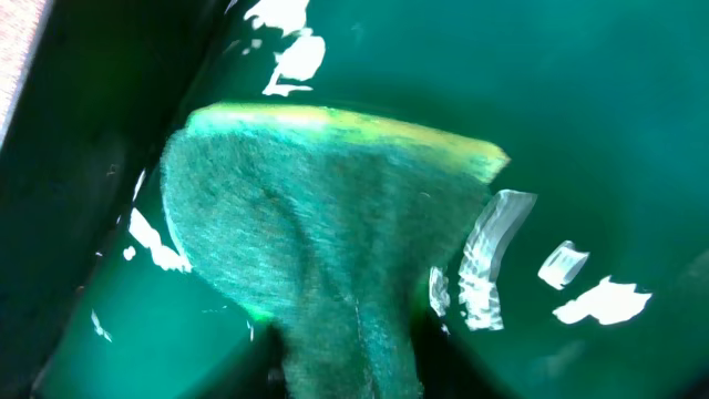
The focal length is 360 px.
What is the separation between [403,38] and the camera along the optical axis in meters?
0.086

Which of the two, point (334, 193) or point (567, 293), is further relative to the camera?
point (567, 293)

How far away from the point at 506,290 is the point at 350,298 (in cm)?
5.2

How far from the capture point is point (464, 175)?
7.8 centimetres

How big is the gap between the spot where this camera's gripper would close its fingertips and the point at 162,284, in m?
0.061

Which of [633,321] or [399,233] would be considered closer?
[399,233]

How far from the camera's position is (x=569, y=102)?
0.088 meters

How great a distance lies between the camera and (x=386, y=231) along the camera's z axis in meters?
0.079

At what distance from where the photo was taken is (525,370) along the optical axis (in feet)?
0.371

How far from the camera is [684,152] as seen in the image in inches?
3.55

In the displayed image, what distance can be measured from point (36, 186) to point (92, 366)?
83 millimetres

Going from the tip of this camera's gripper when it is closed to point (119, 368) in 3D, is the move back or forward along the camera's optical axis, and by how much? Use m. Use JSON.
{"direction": "forward", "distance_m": 0.026}

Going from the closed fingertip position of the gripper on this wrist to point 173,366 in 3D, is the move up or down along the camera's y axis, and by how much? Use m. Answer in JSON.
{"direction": "down", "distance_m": 0.022}

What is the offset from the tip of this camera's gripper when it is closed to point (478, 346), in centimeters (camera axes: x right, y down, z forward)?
(3.9, 1.2, 1.6)

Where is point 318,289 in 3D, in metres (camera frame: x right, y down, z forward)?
(-0.008, 0.020, 0.081)

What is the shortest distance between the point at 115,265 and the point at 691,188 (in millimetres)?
163

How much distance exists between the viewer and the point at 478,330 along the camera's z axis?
4.31 inches

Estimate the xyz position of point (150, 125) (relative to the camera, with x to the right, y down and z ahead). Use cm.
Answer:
(-5.1, -1.8, 8.8)

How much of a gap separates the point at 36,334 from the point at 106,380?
31 mm

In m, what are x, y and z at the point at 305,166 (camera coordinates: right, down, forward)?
(-0.011, -0.007, 0.078)

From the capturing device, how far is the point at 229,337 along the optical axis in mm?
115

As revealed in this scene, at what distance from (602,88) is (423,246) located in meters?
0.059

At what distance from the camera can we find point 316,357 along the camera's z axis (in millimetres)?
82

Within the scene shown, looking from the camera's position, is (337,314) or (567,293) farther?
(567,293)

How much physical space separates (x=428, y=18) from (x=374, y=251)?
5.6cm
